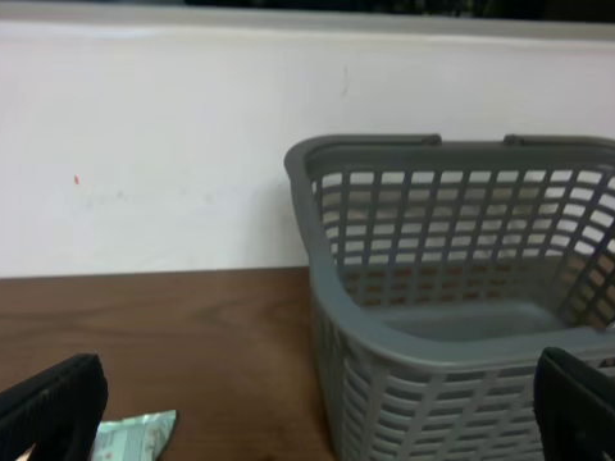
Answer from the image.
(1) Give the pixel coordinates of the container.
Solution: (451, 345)
